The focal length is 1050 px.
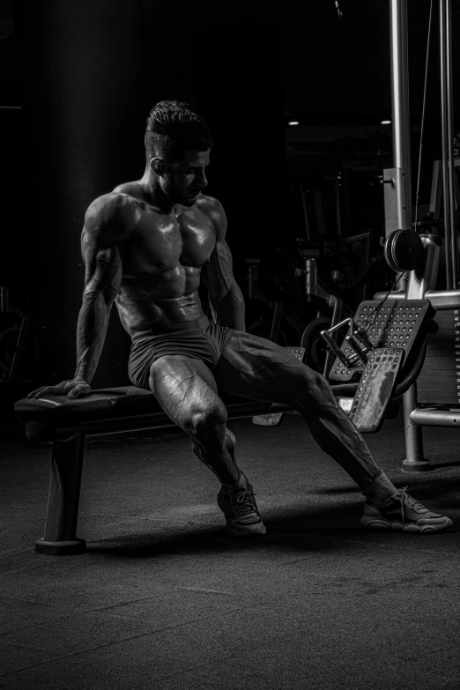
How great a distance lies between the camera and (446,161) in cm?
483

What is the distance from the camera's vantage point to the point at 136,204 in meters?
3.52

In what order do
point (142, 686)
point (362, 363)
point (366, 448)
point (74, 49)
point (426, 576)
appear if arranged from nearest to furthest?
point (142, 686)
point (426, 576)
point (366, 448)
point (362, 363)
point (74, 49)

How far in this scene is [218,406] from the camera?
3285mm

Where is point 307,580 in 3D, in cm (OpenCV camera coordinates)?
(21, 64, 288)

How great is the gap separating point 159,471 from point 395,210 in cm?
163

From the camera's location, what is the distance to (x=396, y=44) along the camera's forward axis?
15.1 feet

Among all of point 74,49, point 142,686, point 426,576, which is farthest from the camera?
point 74,49

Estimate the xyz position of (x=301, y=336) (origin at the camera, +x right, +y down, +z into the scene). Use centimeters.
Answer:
(61, -7, 895)

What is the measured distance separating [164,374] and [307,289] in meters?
5.37

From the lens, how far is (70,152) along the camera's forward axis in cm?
593

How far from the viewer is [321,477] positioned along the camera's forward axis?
15.2 feet

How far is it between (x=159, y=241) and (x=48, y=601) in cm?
129

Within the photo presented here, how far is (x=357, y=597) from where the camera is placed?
2.67m

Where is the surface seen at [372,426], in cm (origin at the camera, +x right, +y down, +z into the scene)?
(53, 31, 394)

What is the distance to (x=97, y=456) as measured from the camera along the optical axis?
18.2ft

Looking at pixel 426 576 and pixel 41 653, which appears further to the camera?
pixel 426 576

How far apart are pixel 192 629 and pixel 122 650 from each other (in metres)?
0.20

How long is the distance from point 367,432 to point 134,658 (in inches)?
74.9

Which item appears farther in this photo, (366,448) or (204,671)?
(366,448)

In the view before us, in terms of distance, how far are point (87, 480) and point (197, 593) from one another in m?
2.08

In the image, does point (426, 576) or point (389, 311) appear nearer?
point (426, 576)

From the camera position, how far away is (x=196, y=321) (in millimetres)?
3650
